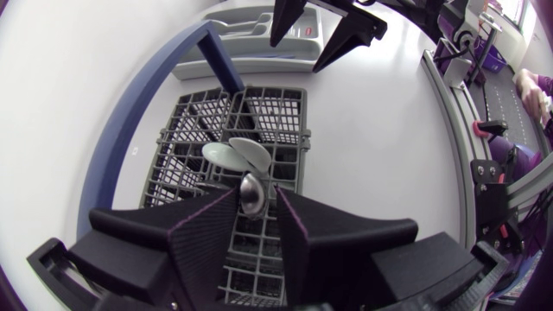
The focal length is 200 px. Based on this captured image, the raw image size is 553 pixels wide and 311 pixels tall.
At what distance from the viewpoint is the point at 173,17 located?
0.635 meters

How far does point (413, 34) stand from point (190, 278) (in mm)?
900

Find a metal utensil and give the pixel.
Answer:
(251, 194)

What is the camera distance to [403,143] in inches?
14.55

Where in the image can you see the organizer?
[251,21]

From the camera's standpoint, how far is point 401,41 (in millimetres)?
516

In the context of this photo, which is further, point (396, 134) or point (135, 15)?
point (135, 15)

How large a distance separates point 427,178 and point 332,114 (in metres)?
0.273

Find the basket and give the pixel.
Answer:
[276,112]

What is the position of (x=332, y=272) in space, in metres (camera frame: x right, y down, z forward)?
(0.015, 0.032, 0.038)

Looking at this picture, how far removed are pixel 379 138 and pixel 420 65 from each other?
354mm

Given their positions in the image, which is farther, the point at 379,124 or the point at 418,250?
the point at 379,124

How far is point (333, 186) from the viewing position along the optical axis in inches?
14.22

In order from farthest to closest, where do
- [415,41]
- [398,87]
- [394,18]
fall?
[394,18] > [415,41] > [398,87]

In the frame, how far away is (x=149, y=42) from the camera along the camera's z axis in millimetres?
649

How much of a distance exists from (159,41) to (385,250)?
0.905 m

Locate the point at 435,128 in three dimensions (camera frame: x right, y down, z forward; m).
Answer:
(0.428, -0.032, 0.368)

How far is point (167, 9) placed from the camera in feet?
2.027

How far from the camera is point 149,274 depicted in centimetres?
2.6

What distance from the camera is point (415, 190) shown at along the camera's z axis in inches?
12.63
